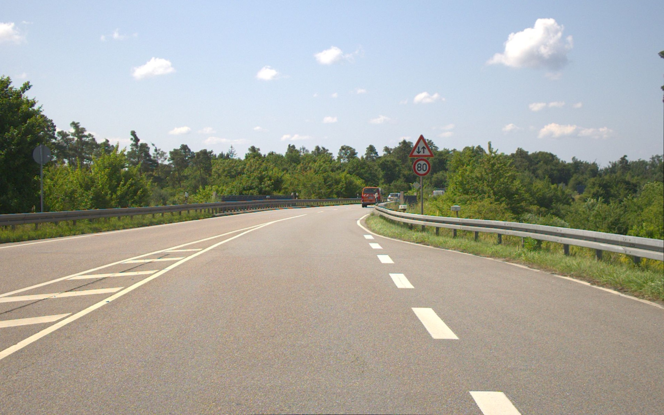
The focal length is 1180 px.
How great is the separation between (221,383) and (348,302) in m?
6.59

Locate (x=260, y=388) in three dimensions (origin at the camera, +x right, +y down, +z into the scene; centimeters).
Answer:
(-53, 140, 903)

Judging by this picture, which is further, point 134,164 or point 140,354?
point 134,164

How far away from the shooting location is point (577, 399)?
28.6ft

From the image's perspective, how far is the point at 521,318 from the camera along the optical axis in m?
14.0

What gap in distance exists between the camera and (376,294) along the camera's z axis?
16.7 metres

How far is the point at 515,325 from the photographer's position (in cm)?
1317

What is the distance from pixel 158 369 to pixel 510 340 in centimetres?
395

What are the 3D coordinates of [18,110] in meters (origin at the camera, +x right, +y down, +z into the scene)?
(-11.38, -3.38, 43.34)

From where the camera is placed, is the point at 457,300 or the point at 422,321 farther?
the point at 457,300

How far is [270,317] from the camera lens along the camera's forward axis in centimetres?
1372

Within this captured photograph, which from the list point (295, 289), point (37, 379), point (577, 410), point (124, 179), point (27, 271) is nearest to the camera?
point (577, 410)

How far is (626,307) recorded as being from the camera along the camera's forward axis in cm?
1543

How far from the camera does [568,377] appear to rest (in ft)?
31.7

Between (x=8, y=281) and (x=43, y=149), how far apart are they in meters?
26.1

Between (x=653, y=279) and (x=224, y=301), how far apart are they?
251 inches

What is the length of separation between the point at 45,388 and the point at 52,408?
2.61 feet

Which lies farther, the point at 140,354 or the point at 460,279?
the point at 460,279

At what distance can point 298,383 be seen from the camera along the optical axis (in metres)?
9.19

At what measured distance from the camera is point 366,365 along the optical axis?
1015 centimetres

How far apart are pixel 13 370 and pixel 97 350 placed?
1.29 m

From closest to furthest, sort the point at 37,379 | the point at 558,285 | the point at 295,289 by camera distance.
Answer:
the point at 37,379
the point at 295,289
the point at 558,285

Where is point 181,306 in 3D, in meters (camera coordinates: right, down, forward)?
(-1.87, 1.29, 14.97)
